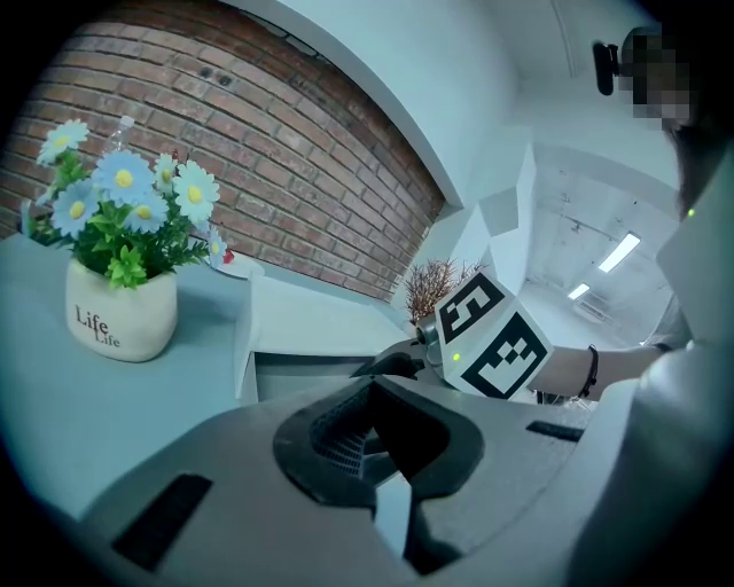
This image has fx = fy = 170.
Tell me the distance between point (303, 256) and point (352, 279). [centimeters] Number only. 25.1
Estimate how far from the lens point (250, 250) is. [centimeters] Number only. 47.8
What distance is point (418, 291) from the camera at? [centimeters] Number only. 38.9
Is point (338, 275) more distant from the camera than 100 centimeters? No.
